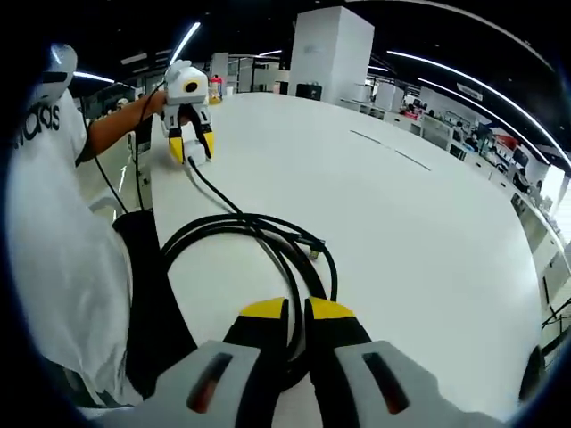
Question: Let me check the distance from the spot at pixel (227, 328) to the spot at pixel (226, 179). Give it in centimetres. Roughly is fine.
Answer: Roughly 20 cm

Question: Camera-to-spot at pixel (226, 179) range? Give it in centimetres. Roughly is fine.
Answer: Roughly 25 cm

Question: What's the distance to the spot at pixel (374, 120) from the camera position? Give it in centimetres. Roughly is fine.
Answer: Roughly 91 cm

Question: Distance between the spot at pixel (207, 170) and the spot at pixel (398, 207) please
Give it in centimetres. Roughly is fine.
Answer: Roughly 30 cm

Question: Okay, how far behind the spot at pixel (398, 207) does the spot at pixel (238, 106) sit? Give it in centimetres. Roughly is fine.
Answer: Roughly 58 cm

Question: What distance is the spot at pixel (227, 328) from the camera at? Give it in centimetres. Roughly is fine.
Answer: Roughly 11 cm

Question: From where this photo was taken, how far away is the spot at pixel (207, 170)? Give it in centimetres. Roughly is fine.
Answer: Roughly 27 cm

